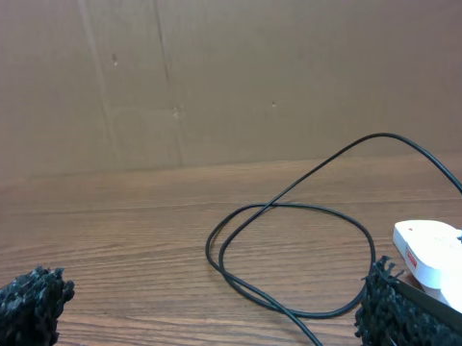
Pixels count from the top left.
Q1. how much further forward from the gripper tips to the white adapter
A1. Around 13.5cm.

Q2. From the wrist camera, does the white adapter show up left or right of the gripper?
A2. Right.

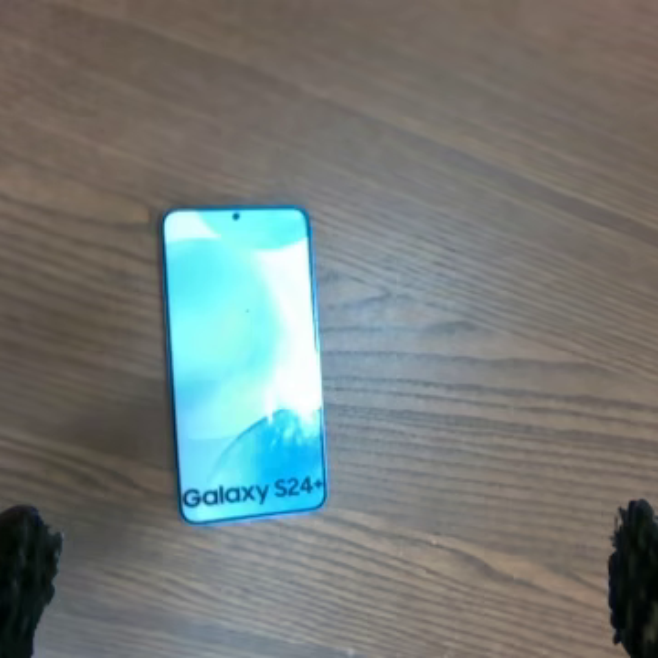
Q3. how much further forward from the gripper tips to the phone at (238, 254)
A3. Around 21.5cm.

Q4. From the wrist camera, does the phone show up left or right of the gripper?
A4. Left.

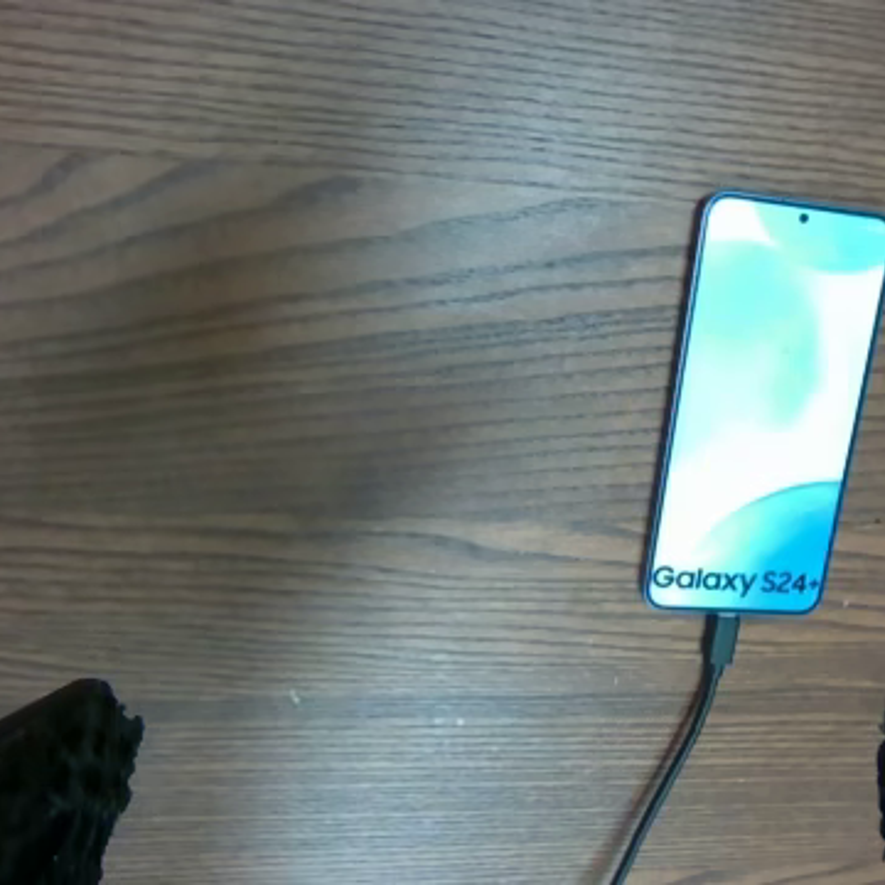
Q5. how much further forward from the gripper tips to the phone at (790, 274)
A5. Around 21.7cm.

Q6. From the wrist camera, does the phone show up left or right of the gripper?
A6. Right.

